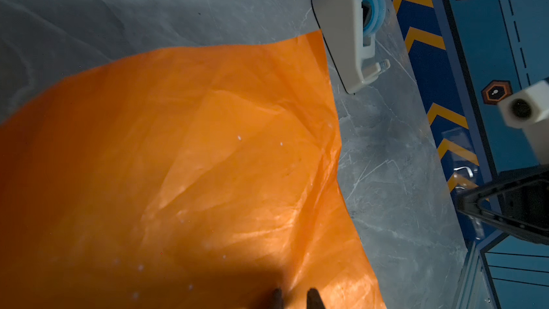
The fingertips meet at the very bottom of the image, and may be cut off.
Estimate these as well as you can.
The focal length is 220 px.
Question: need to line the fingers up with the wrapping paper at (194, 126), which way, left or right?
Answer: Left

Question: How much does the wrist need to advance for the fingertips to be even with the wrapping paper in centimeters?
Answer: 1.1 cm

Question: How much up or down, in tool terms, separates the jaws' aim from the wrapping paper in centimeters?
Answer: 6.9 cm up

